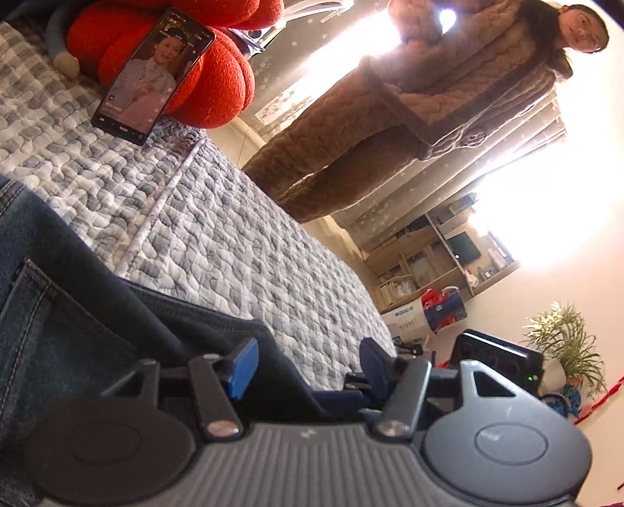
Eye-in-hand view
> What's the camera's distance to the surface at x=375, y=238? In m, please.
2.58 metres
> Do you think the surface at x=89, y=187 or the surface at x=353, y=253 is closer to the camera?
the surface at x=89, y=187
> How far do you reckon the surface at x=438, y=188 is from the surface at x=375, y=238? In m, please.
0.75 metres
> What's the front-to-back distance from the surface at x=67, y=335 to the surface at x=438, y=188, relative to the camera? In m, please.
2.20 metres
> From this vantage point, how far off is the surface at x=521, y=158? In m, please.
2.05 metres
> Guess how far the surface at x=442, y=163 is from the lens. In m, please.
2.15 metres
